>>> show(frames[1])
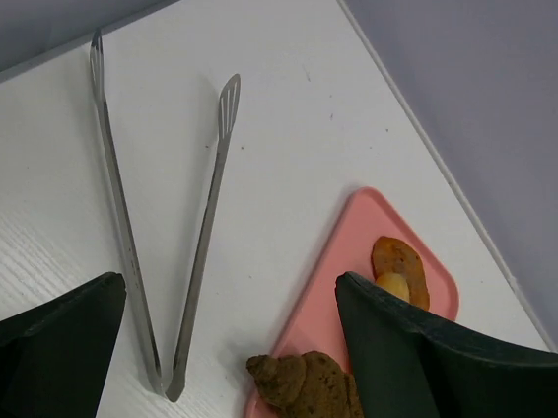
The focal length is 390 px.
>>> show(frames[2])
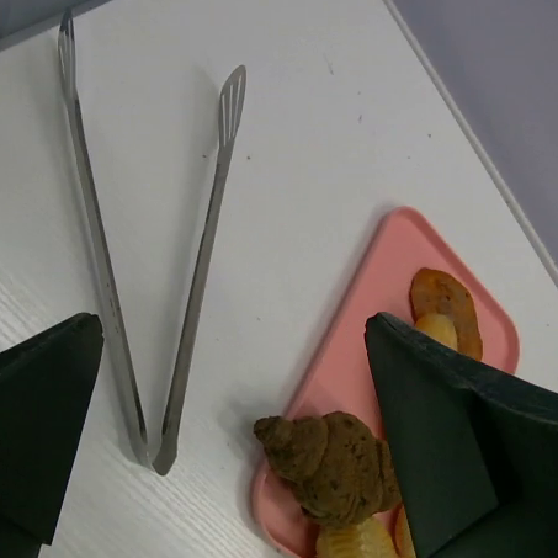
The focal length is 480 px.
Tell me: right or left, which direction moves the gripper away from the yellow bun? Left.
